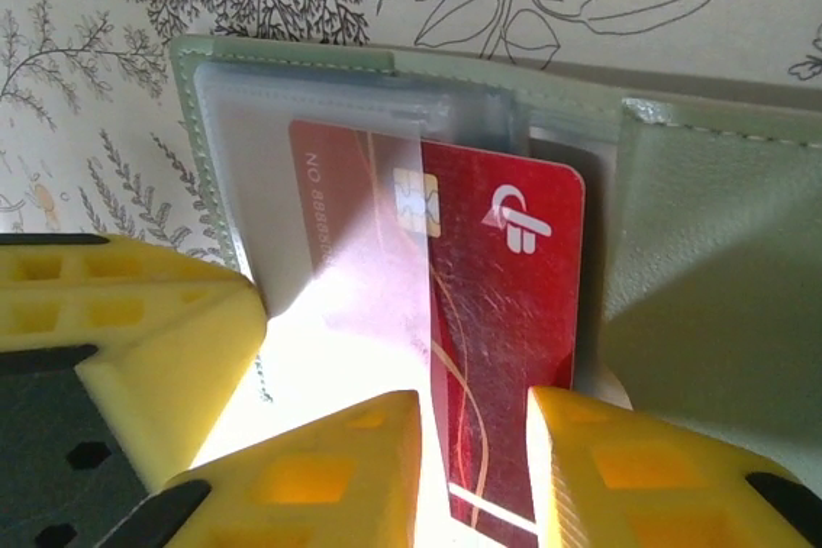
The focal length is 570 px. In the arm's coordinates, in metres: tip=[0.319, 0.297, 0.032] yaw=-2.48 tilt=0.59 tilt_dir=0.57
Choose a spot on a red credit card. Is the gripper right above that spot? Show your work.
Red credit card: at (508, 213)
Spot straight below the gripper: (497, 390)
Error right in the image ≈ 0.002 m
Error up in the image ≈ 0.034 m
Image right, in the arm's axes = (cos(yaw), sin(yaw)) = (cos(-2.48), sin(-2.48)) = (-0.789, -0.614)
Image up, in the arm's axes = (-sin(yaw), cos(yaw)) = (0.614, -0.789)
Move = error right * image right + error up * image up = 0.002 * (-0.789, -0.614) + 0.034 * (0.614, -0.789) = (0.019, -0.028) m
Target = tip + move = (0.319, 0.297) + (0.019, -0.028) = (0.338, 0.269) m
Distance to move = sqrt(0.019^2 + (-0.028)^2) = 0.034 m
Lined up (within 0.02 m)? 0.034 >= 0.02, so no
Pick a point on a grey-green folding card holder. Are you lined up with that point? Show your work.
Grey-green folding card holder: at (756, 297)
Spot straight below the gripper: (497, 390)
Error right in the image ≈ 0.036 m
Error up in the image ≈ 0.028 m
Image right, in the arm's axes = (cos(yaw), sin(yaw)) = (cos(-2.48), sin(-2.48)) = (-0.789, -0.614)
Image up, in the arm's axes = (-sin(yaw), cos(yaw)) = (0.614, -0.789)
Move = error right * image right + error up * image up = 0.036 * (-0.789, -0.614) + 0.028 * (0.614, -0.789) = (-0.011, -0.044) m
Target = tip + move = (0.319, 0.297) + (-0.011, -0.044) = (0.308, 0.253) m
Distance to move = sqrt((-0.011)^2 + (-0.044)^2) = 0.045 m
Lined up (within 0.02 m)? 0.045 >= 0.02, so no
